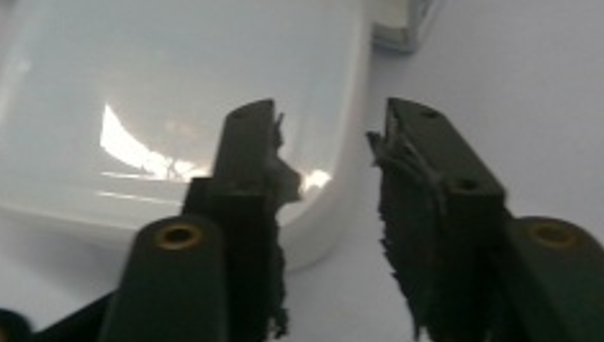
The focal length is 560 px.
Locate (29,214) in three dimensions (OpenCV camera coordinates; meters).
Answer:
(-0.079, 0.013, 0.160)

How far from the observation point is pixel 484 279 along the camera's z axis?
8.0 cm

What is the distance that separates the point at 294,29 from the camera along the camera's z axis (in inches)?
6.61

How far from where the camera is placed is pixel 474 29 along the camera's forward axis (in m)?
0.231

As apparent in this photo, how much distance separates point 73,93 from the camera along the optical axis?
6.74 inches

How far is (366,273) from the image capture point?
0.204 m

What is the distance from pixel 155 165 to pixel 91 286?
8.6 cm

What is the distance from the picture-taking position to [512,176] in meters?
0.205

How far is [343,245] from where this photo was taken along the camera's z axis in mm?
208

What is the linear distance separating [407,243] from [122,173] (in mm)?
97

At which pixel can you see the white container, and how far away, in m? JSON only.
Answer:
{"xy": [165, 78], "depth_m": 0.169}

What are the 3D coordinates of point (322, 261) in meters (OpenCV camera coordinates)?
(0.007, 0.032, 0.207)

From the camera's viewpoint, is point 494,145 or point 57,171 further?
point 494,145

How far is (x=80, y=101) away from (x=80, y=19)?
3.2 cm

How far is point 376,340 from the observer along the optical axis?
0.195 m

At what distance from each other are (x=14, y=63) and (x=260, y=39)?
0.275 feet

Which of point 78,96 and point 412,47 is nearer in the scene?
point 78,96

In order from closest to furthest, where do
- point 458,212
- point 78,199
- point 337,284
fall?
point 458,212 < point 78,199 < point 337,284
